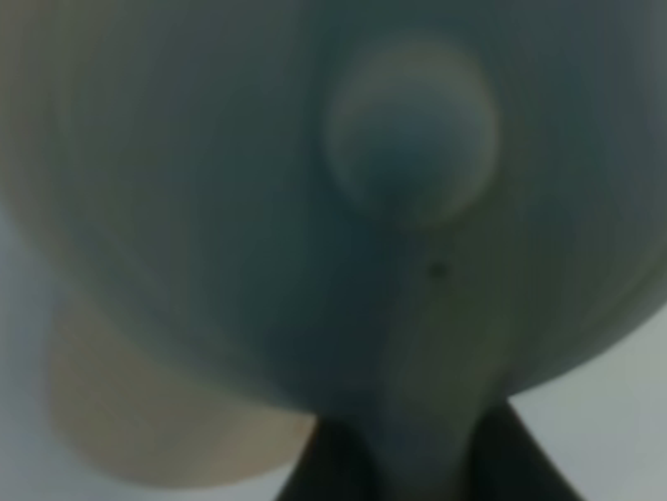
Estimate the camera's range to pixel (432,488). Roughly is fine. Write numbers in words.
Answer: Eleven centimetres.
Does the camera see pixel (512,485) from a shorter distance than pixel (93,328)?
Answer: Yes.
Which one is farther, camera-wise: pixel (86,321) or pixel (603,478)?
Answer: Pixel (603,478).
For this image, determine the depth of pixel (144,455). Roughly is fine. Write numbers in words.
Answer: Twenty-six centimetres.
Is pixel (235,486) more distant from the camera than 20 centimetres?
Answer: Yes.
